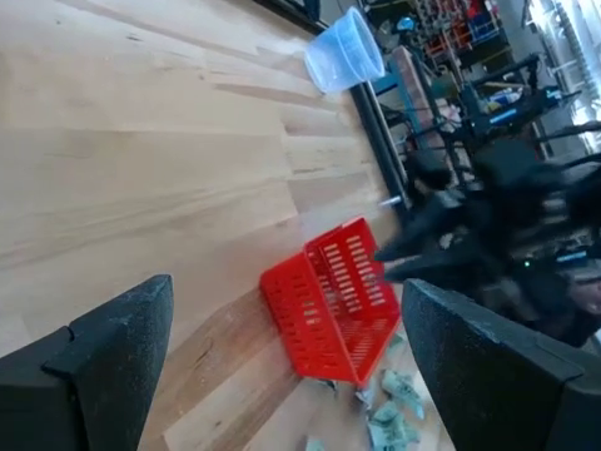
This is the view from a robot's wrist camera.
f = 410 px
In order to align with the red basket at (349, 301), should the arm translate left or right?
Right.
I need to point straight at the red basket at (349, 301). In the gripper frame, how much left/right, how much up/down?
Right 0.086 meters, then down 0.161 meters.
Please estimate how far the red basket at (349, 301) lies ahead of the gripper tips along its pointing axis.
0.279 meters.
